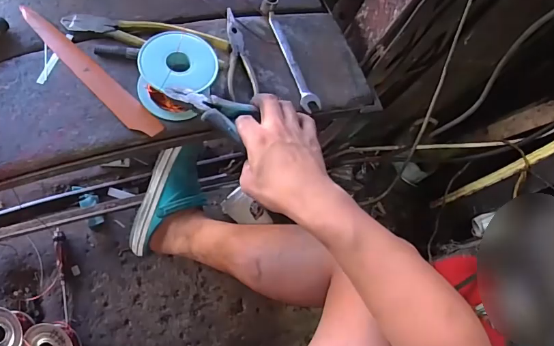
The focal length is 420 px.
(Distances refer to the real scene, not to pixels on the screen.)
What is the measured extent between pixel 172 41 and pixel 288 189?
250 millimetres

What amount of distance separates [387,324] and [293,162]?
7.34 inches

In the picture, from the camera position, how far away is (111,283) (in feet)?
2.62

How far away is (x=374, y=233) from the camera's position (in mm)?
400

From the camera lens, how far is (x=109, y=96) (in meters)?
0.54

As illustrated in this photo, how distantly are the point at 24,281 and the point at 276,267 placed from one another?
0.56 metres

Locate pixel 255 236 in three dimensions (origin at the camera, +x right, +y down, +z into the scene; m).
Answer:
(-0.032, 0.095, 0.625)

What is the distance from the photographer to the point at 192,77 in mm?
506

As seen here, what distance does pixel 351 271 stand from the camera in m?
0.40

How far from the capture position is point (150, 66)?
0.49 meters

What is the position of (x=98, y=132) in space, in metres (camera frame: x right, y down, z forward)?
(-0.230, -0.058, 0.515)

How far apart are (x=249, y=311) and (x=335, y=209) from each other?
0.54 meters

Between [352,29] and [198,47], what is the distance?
0.39 metres

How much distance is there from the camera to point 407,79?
2.606ft

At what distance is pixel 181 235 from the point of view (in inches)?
28.76

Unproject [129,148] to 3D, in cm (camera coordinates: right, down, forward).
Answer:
(-19.6, -3.5, 53.9)

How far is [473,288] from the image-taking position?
2.476 feet
